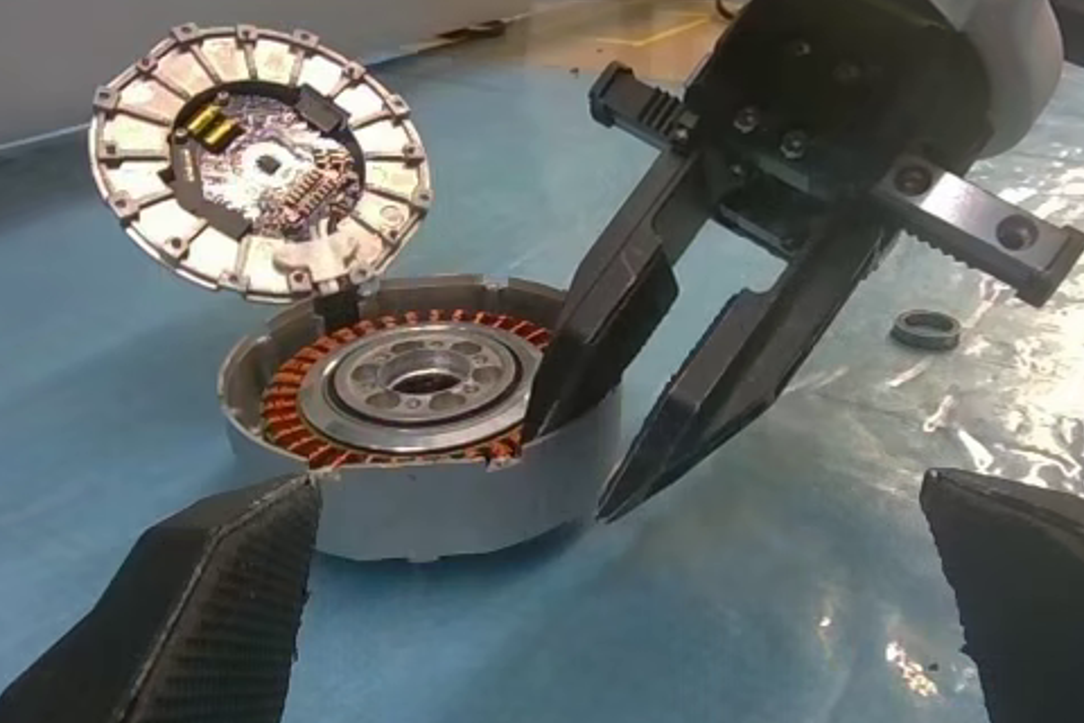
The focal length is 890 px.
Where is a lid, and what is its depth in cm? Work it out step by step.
Position in the image: (251, 157)
Edge pixels: (91, 163), (425, 163)
Size in pixels = 425 - 91 = 334 px
Actual size ≈ 8.9 cm
Depth = focal length * actual size / size in pixels = 890 * 8.9 / 334 = 23.7 cm
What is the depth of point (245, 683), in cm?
8.0
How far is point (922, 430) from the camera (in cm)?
24.9
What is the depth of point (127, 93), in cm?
23.5
